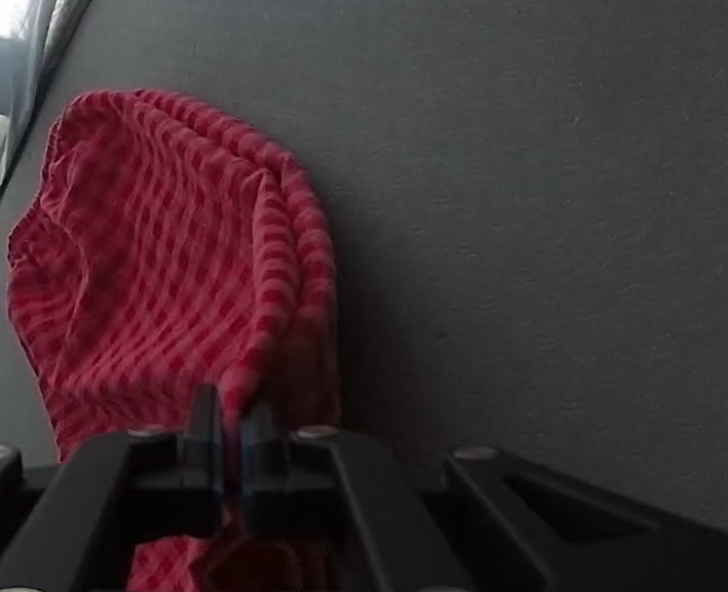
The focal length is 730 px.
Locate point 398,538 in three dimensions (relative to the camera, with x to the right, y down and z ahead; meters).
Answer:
(0.004, 0.025, 0.073)

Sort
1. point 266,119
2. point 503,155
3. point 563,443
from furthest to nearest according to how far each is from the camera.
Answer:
point 266,119 → point 503,155 → point 563,443

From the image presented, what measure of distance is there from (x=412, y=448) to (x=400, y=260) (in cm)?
6.0

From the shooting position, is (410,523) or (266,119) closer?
(410,523)

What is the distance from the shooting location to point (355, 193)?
0.843 feet

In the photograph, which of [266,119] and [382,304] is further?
[266,119]

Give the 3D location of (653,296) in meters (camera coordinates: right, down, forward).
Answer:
(0.070, 0.002, 0.166)

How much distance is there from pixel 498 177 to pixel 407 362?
63 mm

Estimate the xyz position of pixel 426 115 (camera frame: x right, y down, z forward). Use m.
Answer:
(0.021, -0.059, 0.234)

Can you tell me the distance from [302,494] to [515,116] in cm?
14.5

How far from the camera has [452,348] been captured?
21.3cm

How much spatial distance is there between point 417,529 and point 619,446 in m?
0.11

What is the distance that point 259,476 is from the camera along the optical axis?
99 millimetres

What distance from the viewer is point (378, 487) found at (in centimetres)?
8.7

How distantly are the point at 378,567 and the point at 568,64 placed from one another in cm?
16.3

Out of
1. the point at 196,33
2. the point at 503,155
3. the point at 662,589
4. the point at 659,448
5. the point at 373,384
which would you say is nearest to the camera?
the point at 662,589

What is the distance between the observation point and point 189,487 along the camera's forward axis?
0.10m

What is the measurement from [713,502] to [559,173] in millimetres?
95

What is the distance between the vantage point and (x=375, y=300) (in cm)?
24.2

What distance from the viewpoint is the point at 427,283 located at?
22.5cm

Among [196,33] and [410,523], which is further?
[196,33]

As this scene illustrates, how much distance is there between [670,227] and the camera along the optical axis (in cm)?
16.5

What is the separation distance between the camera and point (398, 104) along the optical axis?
245 millimetres
